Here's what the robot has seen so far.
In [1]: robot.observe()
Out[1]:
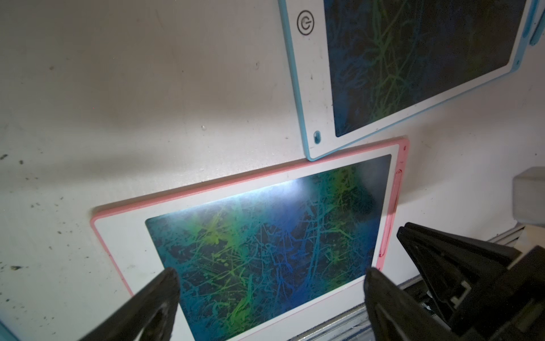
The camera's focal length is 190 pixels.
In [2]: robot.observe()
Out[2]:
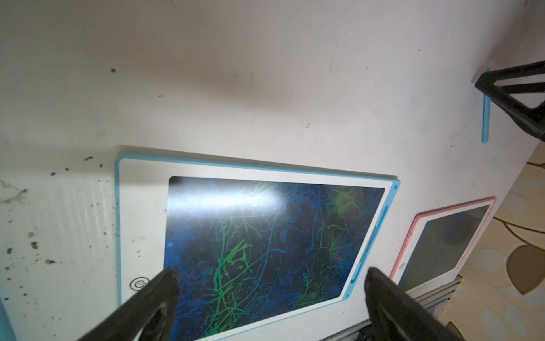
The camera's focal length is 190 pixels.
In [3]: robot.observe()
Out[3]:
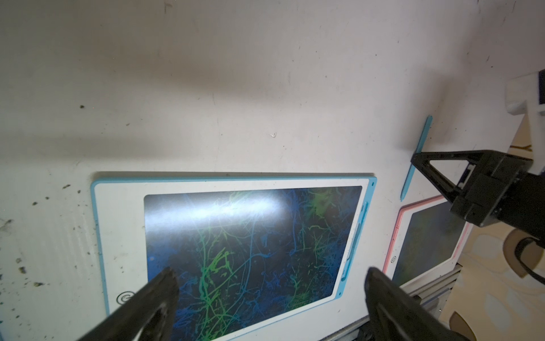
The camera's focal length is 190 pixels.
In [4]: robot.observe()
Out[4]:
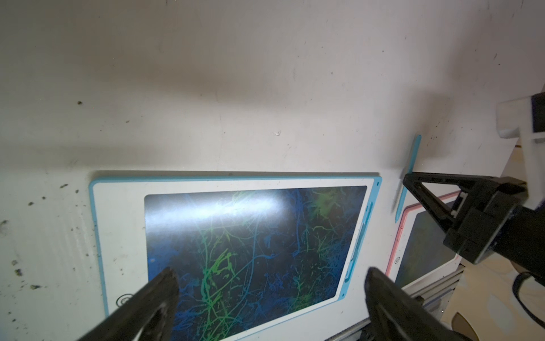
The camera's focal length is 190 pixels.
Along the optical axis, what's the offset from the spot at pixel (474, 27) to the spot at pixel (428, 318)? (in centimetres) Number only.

-17.8

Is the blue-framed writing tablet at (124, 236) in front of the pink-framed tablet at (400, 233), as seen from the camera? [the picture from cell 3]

yes

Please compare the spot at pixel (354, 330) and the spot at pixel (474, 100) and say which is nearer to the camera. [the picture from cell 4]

spot at pixel (474, 100)

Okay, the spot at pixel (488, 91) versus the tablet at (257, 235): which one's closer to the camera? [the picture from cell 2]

tablet at (257, 235)

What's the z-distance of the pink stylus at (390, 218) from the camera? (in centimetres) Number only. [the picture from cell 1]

24.7

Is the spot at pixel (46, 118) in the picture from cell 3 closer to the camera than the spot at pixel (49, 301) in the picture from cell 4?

yes

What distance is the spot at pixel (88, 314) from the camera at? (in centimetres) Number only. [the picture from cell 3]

15.3

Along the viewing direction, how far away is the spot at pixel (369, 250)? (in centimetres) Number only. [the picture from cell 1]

25.5

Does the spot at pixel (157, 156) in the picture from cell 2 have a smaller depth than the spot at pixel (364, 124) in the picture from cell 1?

yes

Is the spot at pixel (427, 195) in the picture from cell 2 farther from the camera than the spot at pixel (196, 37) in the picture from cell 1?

yes

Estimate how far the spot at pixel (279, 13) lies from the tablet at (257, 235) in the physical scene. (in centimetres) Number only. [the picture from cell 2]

16.6

